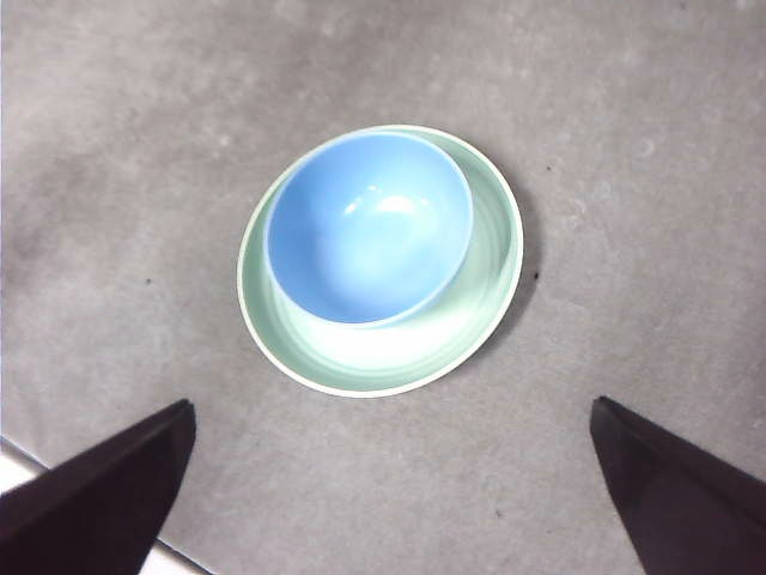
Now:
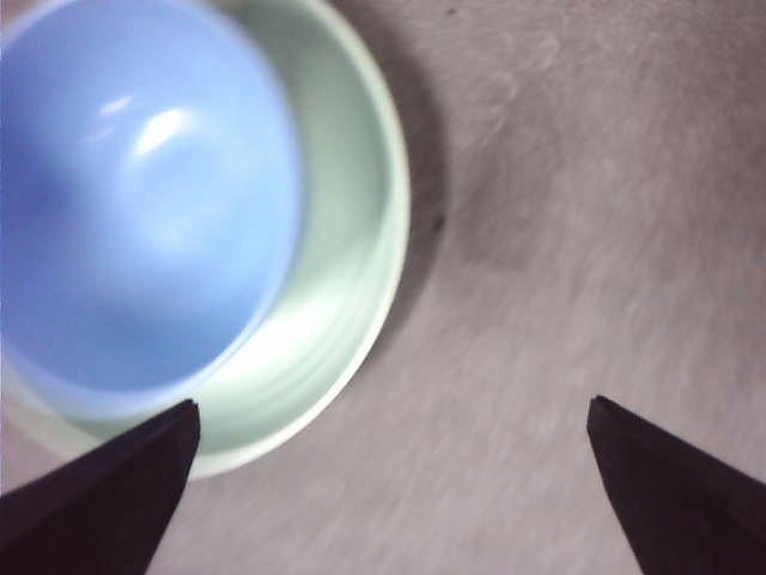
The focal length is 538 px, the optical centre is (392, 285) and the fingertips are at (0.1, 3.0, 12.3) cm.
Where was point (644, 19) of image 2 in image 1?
[659, 179]
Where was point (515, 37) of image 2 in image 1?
[585, 183]
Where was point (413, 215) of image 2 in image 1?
[522, 267]
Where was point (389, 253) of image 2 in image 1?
[508, 284]
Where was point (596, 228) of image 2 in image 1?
[634, 283]
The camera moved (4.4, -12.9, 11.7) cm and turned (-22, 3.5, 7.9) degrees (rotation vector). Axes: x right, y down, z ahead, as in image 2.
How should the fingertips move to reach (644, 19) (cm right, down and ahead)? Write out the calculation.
Match in image 1: (659, 179)
Lens distortion: small
Without the rotation = (659, 179) rotated by (22, -3.5, -7.9) degrees = (628, -101)
Disparity in y = -101 - 19 = -120 px
Pixels from centre = -101 - 285 = -386 px
Depth = (focal length × move down - pixels from centre × move ahead) / disparity = (538 × (-12.9) - (-386) × 11.7) / (-120) = (-6940.2 - (-4516.2)) / (-120) = -2424 / (-120) = 20.2 cm
Right of the camera = (x - centre x) × depth / focal length = (644 - 392) × 20.2 / 538 = 9.5 cm
Down from the camera = (y - centre y) × depth / focal length = (19 - 285) × 20.2 / 538 = -10.0 cm
From the fingertips = (right, down, depth) - fingertips = (9.5, -10.0, 20.2) - (0.1, 3.0, 12.3) = (9.4, -13.0, 7.9) cm
Would closing now pinch that exact spot? no
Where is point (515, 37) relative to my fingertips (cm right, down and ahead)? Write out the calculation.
Match in image 1: (585, 183)
Lens distortion: small
Without the rotation = (585, 183) rotated by (22, -3.5, -7.9) degrees = (545, -85)
Disparity in y = -85 - 37 = -122 px
Pixels from centre = -85 - 285 = -370 px
Depth = (focal length × move down - pixels from centre × move ahead) / disparity = (538 × (-12.9) - (-370) × 11.7) / (-122) = (-6940.2 - (-4329)) / (-122) = -2611.2 / (-122) = 21.4 cm
Right of the camera = (x - centre x) × depth / focal length = (515 - 392) × 21.4 / 538 = 4.9 cm
Down from the camera = (y - centre y) × depth / focal length = (37 - 285) × 21.4 / 538 = -9.9 cm
From the fingertips = (right, down, depth) - fingertips = (4.9, -9.9, 21.4) - (0.1, 3.0, 12.3) = (4.8, -12.9, 9.1) cm
Would closing now pinch that exact spot? no
